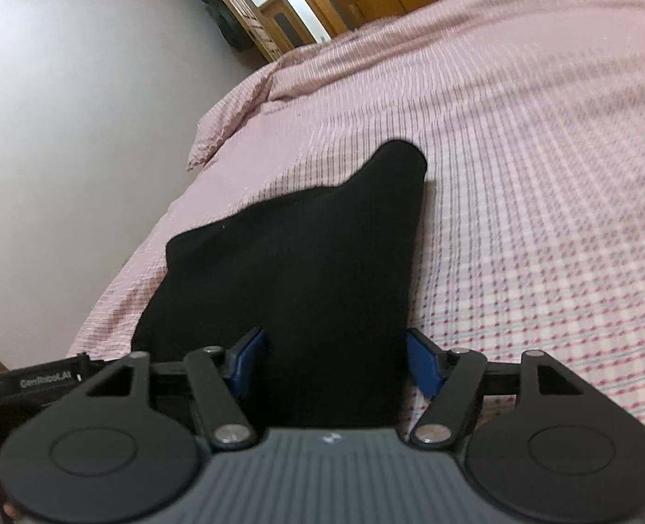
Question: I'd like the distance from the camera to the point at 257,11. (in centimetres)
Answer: 253

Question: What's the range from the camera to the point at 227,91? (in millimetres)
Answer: 2433

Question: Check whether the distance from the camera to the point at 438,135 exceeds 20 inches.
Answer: No.

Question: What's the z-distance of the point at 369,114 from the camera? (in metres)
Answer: 0.41

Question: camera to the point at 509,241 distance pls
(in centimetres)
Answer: 16

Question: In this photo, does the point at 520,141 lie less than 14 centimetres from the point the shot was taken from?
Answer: No.

